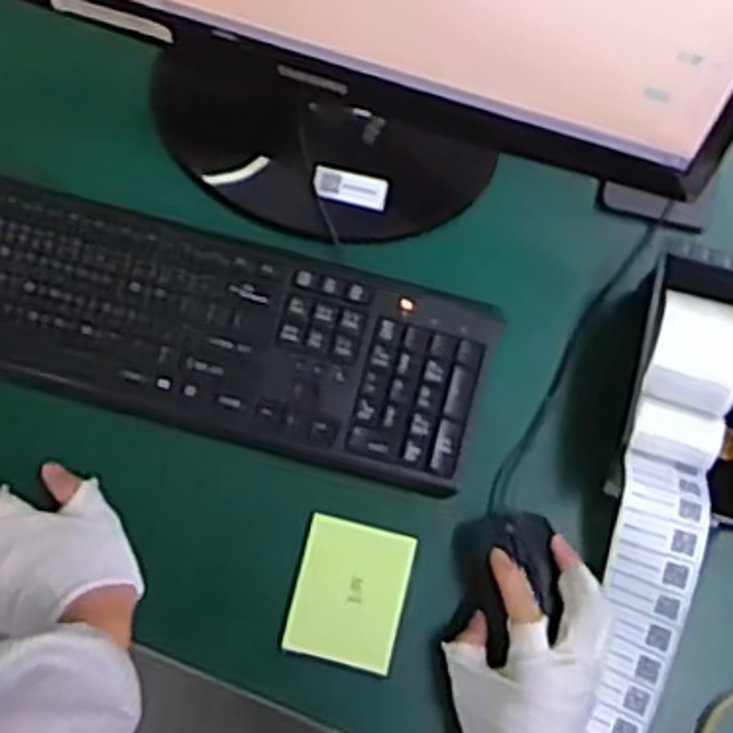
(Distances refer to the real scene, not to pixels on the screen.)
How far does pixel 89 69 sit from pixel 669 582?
549 mm

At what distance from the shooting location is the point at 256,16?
0.72 m

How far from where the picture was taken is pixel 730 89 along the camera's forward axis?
0.64 m

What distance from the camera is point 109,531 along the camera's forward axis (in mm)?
729

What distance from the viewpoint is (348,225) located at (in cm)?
79.6

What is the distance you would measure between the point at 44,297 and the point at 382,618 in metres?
0.32

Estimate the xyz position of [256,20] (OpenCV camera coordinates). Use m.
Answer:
(-0.073, -0.228, 0.719)

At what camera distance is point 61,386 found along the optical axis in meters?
0.76

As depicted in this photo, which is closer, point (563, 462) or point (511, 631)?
point (511, 631)

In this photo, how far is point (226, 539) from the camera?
0.75 metres

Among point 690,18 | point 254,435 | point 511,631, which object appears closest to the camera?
point 690,18

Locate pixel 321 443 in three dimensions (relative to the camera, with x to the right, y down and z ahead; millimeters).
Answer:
(-31, 53, 760)

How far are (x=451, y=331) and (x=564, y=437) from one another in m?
0.12

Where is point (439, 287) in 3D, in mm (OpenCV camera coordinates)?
(52, -56, 793)

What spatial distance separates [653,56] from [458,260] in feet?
0.70

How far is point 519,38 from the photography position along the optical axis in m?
0.69

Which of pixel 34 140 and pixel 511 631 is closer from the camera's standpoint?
pixel 511 631

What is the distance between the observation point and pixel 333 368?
0.76 m

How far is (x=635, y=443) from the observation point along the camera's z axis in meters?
0.77

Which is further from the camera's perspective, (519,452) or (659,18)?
(519,452)

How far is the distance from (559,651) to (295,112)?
16.24 inches

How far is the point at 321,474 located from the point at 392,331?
0.11m

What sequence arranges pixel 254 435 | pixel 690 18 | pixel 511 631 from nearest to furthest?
1. pixel 690 18
2. pixel 511 631
3. pixel 254 435
